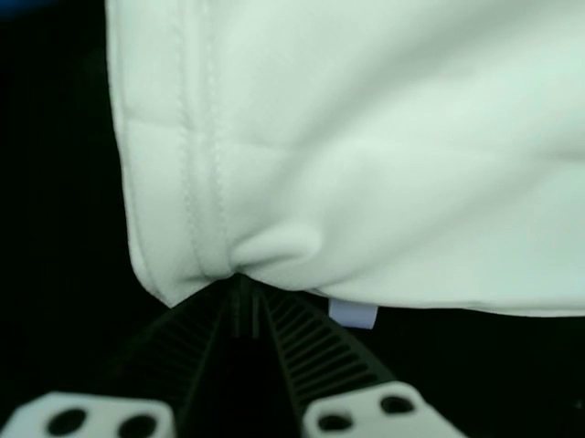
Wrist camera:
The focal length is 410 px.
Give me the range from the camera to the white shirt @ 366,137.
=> The white shirt @ 366,137 is at a depth of 13.5 cm.
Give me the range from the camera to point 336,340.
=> Point 336,340 is at a depth of 10.7 cm.
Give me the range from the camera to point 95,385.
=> Point 95,385 is at a depth of 9.3 cm.
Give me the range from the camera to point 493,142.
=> Point 493,142 is at a depth of 13.6 cm.
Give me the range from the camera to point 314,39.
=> Point 314,39 is at a depth of 12.3 cm.
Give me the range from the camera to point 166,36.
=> Point 166,36 is at a depth of 11.8 cm.
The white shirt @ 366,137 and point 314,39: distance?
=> The white shirt @ 366,137 and point 314,39 sit about 3.4 cm from each other.
